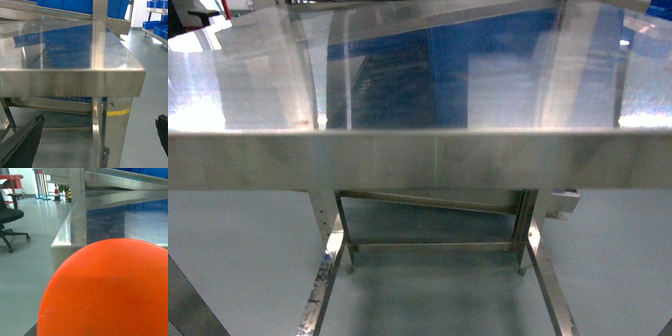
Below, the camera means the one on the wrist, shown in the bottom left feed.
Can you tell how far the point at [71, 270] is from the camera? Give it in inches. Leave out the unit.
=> 2.6
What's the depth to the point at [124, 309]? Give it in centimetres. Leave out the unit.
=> 5.4
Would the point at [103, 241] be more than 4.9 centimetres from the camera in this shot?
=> yes
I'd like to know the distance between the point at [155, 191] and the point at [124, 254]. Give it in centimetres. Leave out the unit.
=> 68.0
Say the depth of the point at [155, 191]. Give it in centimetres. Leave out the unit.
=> 61.4
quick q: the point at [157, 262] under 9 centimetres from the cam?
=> yes
